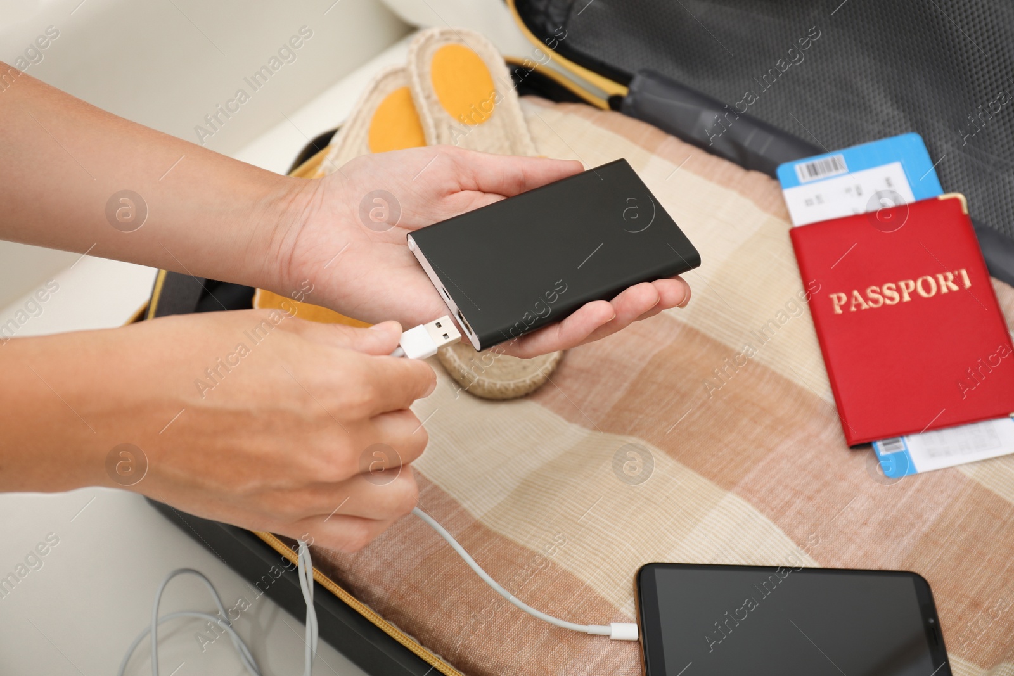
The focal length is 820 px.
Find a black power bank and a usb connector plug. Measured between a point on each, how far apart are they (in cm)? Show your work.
Black power bank: at (551, 253), depth: about 35.4 cm
Usb connector plug: at (427, 339), depth: about 31.8 cm
Gap in the image plane: about 6.2 cm
Depth gap = 35.4 - 31.8 = 3.6 cm
Distance = sqrt(gap in the image plane^2 + depth gap^2) = sqrt(6.2^2 + 3.6^2) = 7.2 cm
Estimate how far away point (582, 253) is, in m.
0.355
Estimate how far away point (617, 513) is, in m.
0.358
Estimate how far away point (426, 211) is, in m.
0.403
